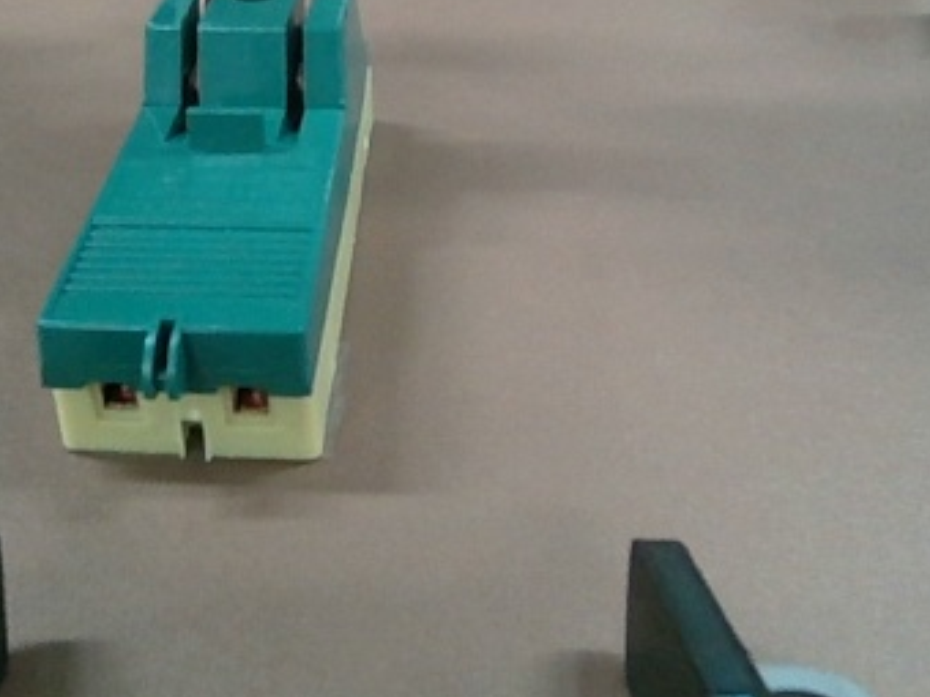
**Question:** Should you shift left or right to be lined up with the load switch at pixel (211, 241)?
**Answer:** left

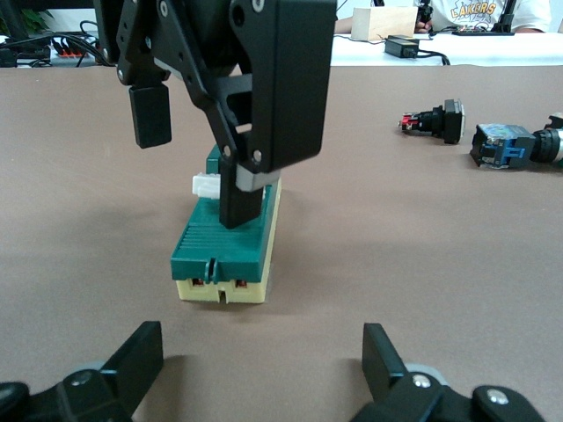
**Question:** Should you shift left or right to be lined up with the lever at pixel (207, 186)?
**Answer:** left

